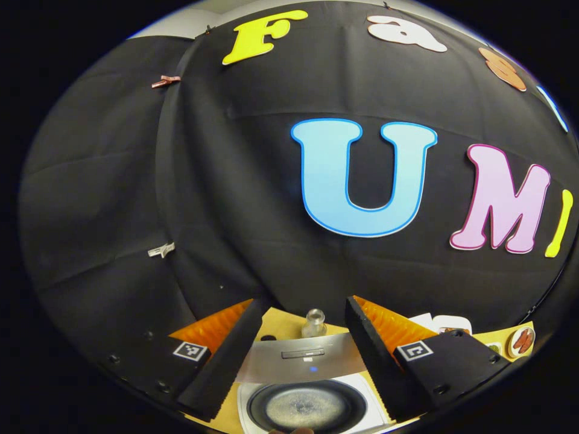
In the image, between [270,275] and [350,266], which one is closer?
[350,266]

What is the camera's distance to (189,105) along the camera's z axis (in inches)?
19.04

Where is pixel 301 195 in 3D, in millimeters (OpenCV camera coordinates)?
(30, -60, 471)

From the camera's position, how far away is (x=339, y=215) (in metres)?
0.443

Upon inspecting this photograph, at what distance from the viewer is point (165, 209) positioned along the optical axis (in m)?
0.592

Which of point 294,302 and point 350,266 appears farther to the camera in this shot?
point 294,302

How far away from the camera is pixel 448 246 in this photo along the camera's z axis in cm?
34.9

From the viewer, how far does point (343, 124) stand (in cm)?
37.7

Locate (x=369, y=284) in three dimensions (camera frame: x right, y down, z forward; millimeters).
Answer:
(212, 204, 456)

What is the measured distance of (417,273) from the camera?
0.397 meters

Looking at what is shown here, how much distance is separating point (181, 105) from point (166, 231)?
0.530m

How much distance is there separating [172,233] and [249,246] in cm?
32.9

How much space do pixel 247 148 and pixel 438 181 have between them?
0.488 metres

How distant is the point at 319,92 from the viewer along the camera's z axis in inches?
14.49

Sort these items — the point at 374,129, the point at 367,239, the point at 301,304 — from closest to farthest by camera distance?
the point at 374,129 < the point at 367,239 < the point at 301,304

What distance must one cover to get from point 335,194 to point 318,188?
0.043 meters

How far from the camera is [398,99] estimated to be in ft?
0.980

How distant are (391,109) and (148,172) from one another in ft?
2.448

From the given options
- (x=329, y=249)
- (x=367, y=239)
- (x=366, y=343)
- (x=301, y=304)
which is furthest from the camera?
(x=301, y=304)

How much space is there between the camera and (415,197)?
14.20 inches

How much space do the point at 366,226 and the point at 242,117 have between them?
46.8 cm

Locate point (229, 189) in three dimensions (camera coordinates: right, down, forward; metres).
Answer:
(-0.173, -0.090, 0.532)

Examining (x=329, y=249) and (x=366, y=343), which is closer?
(x=366, y=343)
